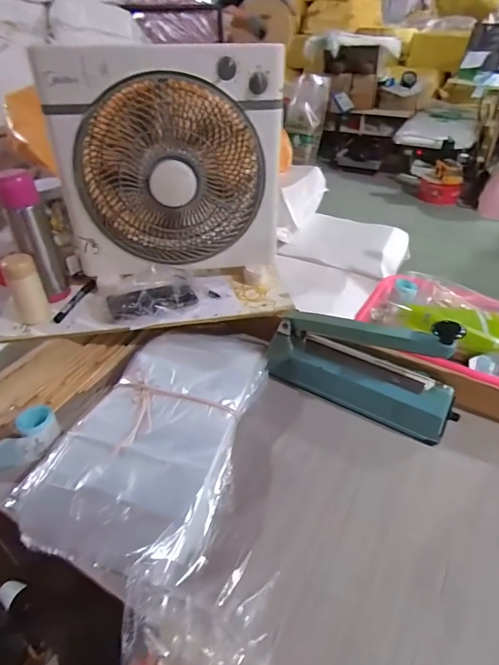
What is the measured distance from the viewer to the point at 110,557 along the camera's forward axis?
1.652ft

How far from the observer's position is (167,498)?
0.517 meters

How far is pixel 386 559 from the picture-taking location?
51.4 cm

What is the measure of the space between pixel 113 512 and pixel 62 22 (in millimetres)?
1667

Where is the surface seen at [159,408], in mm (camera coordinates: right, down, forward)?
(-135, 114, 629)

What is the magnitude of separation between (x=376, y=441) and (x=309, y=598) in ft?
0.787

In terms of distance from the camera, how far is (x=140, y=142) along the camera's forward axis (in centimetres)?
69.0

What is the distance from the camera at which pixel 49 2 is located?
1.390 metres

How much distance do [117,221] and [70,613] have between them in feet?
2.312

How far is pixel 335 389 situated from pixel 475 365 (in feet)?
0.780

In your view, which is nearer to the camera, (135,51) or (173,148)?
(135,51)

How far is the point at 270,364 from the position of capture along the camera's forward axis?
0.724 meters

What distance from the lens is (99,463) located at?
56.3 centimetres

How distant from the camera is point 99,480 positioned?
1.798ft

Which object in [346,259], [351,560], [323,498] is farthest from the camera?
[346,259]

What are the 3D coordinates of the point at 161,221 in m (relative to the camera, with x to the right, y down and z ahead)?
(-0.166, -0.211, 0.779)

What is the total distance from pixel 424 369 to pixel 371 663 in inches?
16.03

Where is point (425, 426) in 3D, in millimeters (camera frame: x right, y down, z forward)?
(264, 141, 628)

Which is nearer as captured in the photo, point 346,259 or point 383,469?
point 383,469

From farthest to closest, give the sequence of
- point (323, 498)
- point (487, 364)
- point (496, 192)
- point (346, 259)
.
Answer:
point (496, 192), point (346, 259), point (487, 364), point (323, 498)

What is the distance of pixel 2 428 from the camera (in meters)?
0.659

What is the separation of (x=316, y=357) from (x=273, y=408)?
0.113 m

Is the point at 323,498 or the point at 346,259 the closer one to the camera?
the point at 323,498
